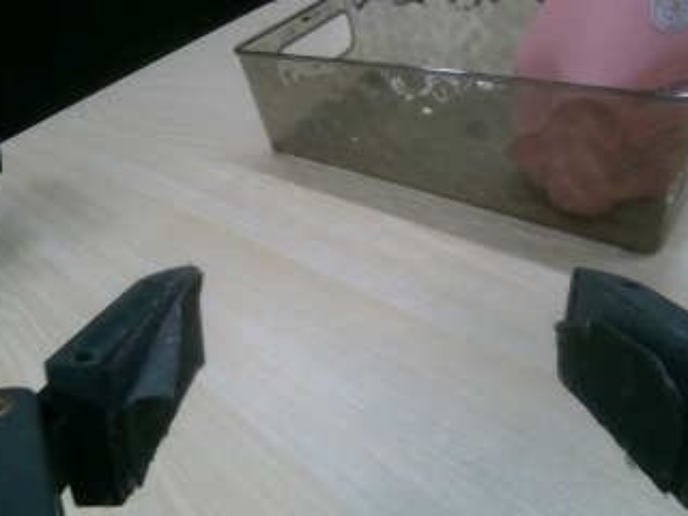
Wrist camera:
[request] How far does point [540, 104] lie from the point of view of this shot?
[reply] About 192 millimeters.
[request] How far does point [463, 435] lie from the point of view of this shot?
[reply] About 171 millimeters.
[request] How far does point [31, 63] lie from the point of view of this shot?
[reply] About 760 millimeters.
